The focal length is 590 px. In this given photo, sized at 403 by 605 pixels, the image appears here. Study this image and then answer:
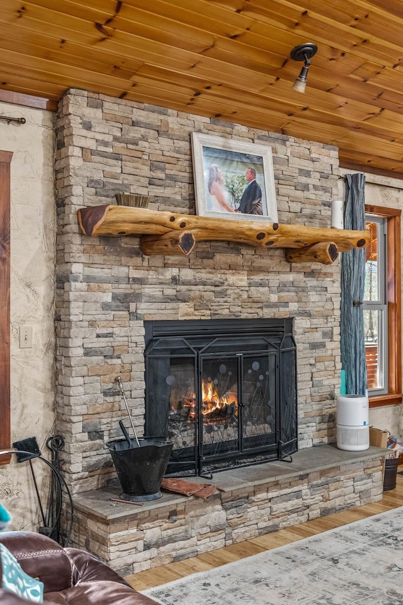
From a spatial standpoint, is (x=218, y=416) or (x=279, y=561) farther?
(x=218, y=416)

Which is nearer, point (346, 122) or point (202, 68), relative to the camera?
point (202, 68)

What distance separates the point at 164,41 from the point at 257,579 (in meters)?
2.78

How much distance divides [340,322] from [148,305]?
6.35 feet

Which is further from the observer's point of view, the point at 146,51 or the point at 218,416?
the point at 218,416

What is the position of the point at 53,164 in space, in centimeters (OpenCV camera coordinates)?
(-88, -82, 352)

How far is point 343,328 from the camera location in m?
4.91

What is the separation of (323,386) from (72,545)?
2206mm

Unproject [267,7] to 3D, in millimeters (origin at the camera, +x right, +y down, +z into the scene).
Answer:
(308, -1366, 2746)

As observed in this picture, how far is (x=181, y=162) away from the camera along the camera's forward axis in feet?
12.6

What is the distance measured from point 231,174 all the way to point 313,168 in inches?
33.8

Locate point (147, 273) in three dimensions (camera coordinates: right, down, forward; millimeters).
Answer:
(-335, -178, 3688)

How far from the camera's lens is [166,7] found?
2.66 m

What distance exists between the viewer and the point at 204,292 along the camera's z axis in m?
3.95

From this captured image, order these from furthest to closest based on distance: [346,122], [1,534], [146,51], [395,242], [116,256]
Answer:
[395,242], [346,122], [116,256], [146,51], [1,534]

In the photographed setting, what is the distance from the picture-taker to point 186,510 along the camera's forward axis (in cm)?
338

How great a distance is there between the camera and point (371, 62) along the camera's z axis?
11.1ft

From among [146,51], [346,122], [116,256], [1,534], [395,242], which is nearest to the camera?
[1,534]

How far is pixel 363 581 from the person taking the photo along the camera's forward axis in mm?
3053

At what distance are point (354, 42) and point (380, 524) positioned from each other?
2947 mm

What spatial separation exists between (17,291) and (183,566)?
180cm

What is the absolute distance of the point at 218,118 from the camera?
3.99m

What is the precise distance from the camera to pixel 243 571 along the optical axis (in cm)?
320
